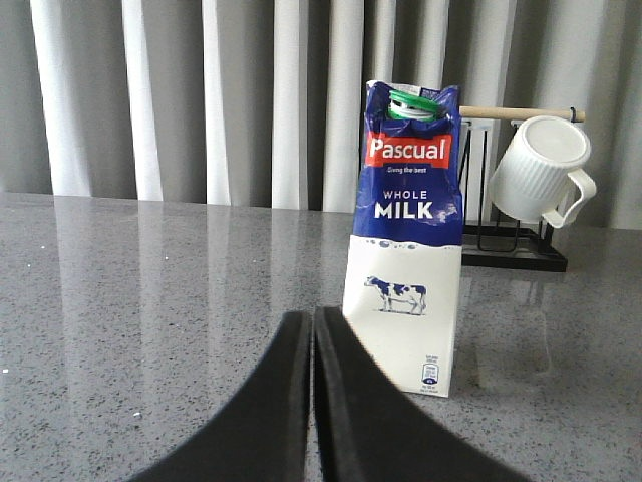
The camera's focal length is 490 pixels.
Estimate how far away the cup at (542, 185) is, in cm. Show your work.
Physical size ≈ 11.5 cm
Endpoints: (523, 221), (575, 127)
Size in the image = √((575 − 523)² + (221 − 127)²) = 107 px
Depth = focal length × physical size ÷ size in the image = 490 × 11.5 ÷ 107 = 52.7 cm
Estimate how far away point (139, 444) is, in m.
0.279
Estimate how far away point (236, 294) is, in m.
0.472
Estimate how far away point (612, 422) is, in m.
0.309
